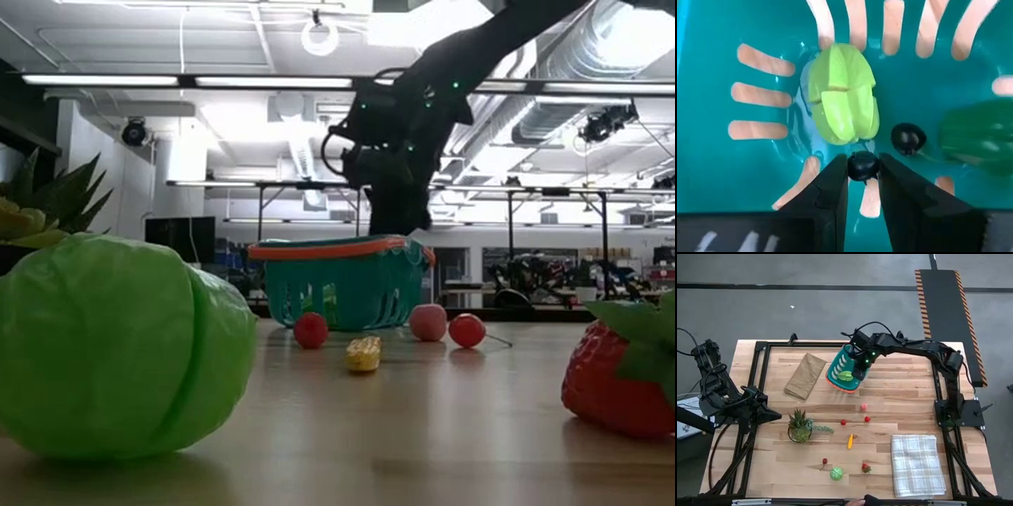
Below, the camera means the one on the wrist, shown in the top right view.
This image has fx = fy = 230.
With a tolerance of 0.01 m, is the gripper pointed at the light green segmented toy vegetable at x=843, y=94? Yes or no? no
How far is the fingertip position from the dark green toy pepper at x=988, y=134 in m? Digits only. 0.078
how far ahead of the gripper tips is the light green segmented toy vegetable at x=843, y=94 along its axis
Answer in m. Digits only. 0.045
